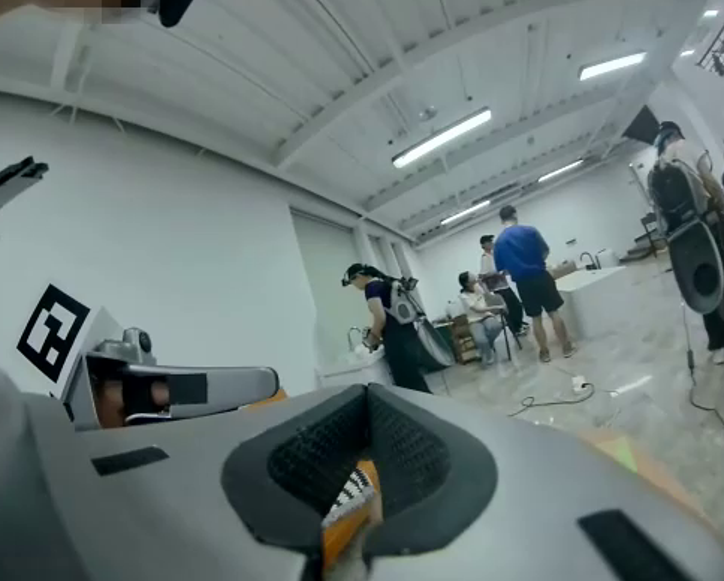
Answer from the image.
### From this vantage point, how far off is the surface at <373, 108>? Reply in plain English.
The camera sees the surface at <373, 108> at a depth of 1.90 metres.

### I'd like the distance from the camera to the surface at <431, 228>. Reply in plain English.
The z-distance from the camera to the surface at <431, 228> is 5.48 metres.

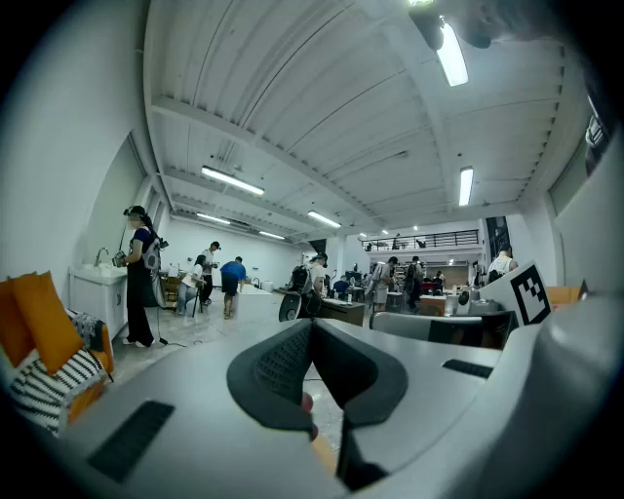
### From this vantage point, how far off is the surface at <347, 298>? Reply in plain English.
The camera sees the surface at <347, 298> at a depth of 2.43 metres.

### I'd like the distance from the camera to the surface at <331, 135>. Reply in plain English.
The z-distance from the camera to the surface at <331, 135> is 1.81 metres.

